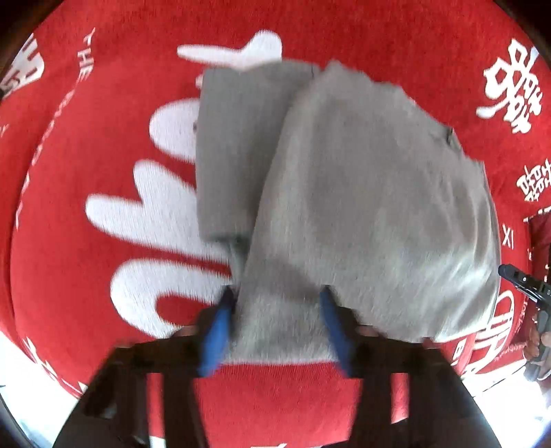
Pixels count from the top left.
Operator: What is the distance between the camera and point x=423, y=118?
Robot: It's 188 millimeters away.
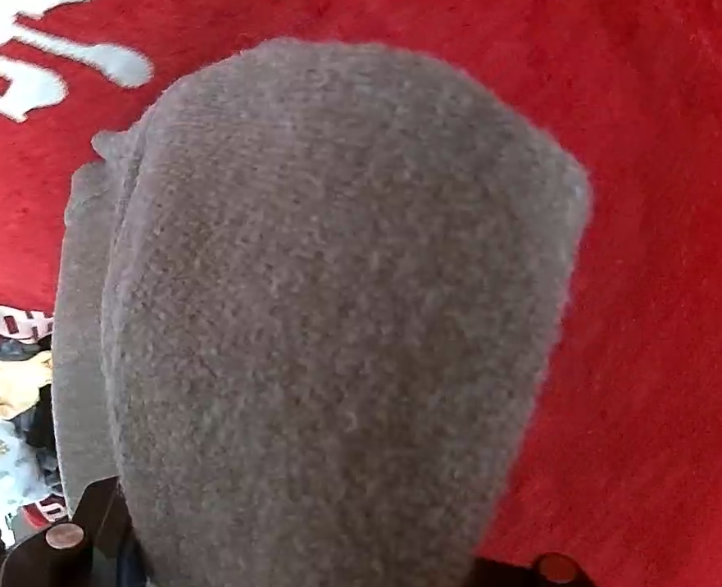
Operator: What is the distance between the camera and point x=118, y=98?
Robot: It's 203 millimeters away.
